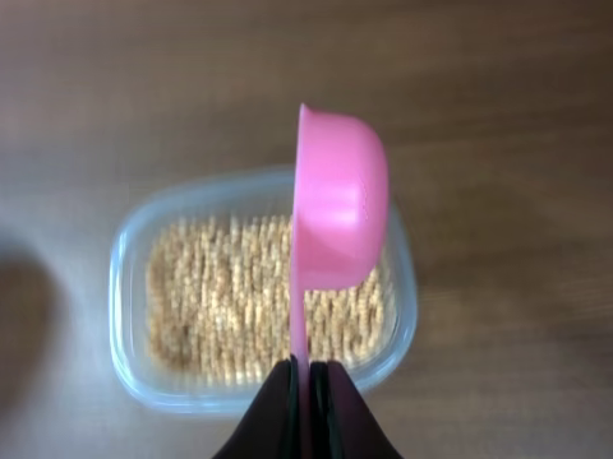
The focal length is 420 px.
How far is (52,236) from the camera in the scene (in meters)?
0.319

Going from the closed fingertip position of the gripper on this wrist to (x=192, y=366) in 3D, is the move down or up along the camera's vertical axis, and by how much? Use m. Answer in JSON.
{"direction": "down", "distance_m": 0.038}

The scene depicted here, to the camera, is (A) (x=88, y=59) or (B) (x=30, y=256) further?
(A) (x=88, y=59)

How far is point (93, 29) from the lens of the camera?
0.372m

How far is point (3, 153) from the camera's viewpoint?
34.8cm

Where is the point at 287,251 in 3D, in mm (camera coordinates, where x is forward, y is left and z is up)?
(250, 11, -13)

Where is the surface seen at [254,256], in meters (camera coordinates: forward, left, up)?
(0.245, 0.030, -0.016)

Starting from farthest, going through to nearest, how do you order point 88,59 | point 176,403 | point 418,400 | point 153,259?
point 88,59 → point 418,400 → point 153,259 → point 176,403

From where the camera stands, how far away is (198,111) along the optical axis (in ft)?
1.093

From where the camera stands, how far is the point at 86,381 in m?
0.285

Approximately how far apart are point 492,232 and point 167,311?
210mm

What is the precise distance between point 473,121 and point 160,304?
245 mm

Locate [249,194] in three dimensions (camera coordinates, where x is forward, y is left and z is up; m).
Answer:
(0.232, 0.032, 0.020)

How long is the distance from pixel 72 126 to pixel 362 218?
32.5 centimetres

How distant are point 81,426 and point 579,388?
317 millimetres

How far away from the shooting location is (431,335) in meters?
0.262

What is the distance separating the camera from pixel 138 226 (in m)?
0.231

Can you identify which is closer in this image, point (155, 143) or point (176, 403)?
point (176, 403)

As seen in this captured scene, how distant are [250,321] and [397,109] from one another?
190mm

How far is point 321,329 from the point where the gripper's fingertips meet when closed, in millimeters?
146

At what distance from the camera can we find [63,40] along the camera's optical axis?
0.374 meters

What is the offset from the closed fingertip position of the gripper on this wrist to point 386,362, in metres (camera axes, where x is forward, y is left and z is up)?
(0.102, -0.038, -0.029)

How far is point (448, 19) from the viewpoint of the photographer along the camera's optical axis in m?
0.325

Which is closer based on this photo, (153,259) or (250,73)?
(153,259)

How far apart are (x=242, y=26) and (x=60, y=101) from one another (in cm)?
16.9

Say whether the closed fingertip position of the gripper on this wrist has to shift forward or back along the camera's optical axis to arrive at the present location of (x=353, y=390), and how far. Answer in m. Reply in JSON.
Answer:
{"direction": "back", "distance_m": 0.018}

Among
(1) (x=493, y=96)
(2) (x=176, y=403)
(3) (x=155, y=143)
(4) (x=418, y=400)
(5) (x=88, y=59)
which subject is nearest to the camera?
(2) (x=176, y=403)
